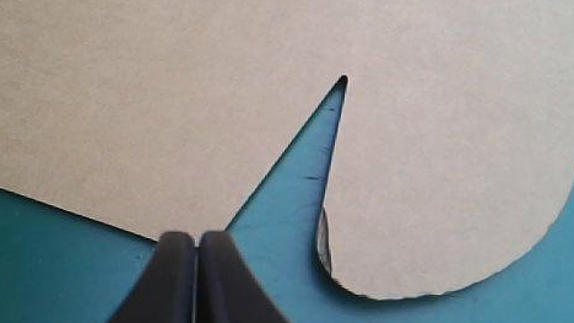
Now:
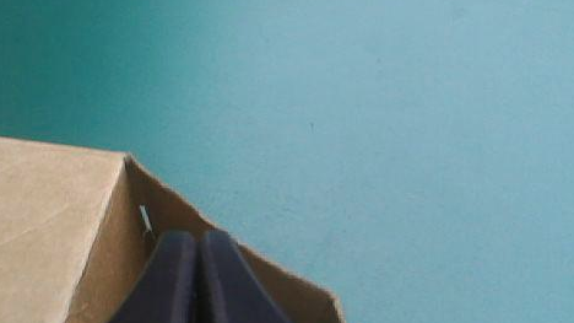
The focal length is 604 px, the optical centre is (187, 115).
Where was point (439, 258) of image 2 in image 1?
out of view
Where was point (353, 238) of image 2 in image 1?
out of view
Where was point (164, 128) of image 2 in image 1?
out of view
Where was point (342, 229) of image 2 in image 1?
out of view
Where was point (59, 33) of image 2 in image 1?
out of view
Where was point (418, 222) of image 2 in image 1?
out of view
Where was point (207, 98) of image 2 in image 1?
out of view
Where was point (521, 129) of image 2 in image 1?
out of view
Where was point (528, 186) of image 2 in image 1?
out of view
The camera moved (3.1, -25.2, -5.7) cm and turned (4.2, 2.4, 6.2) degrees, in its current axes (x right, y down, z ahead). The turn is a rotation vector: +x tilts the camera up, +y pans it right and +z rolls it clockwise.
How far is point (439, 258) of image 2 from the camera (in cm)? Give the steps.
In image 1: out of view, so can't triangulate
Depth by eye ~ 42.2 cm
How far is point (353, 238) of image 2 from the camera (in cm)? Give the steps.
In image 1: out of view, so can't triangulate
Depth by eye ~ 43.1 cm
